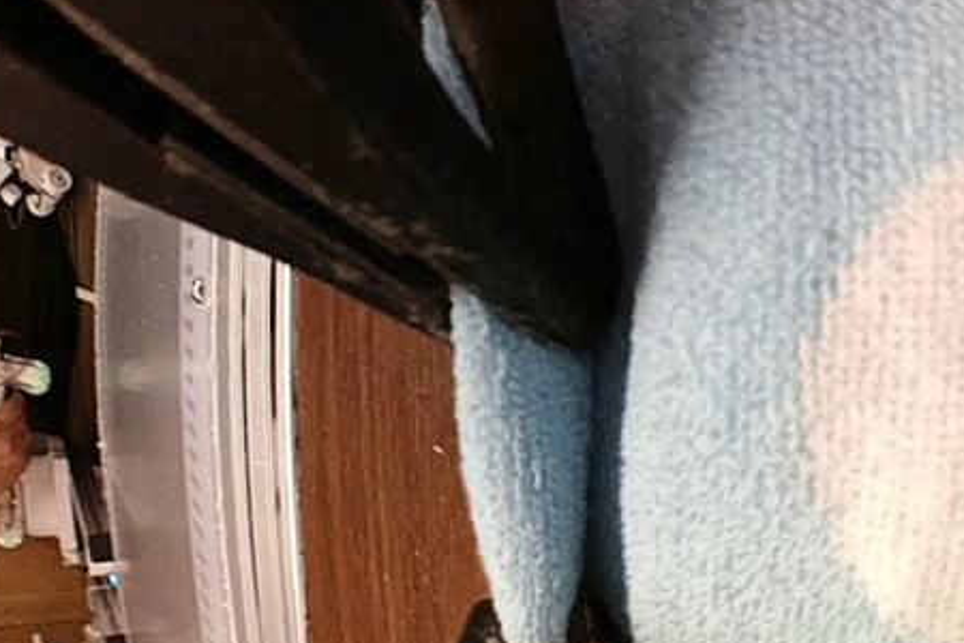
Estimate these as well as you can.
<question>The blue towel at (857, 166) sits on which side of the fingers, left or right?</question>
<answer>Right.</answer>
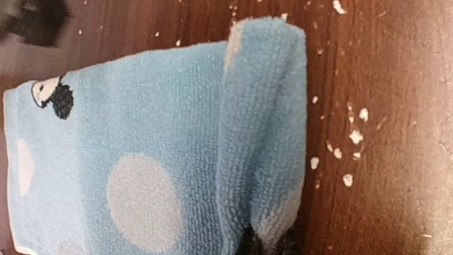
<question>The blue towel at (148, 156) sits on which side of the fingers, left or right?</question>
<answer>Left.</answer>
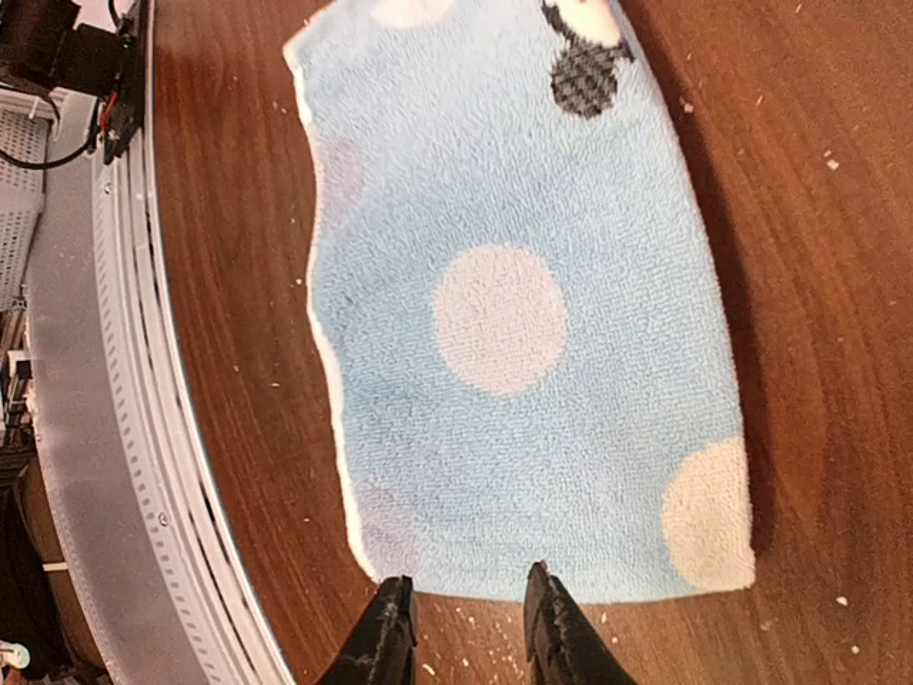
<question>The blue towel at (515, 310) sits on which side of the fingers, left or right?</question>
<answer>Right.</answer>
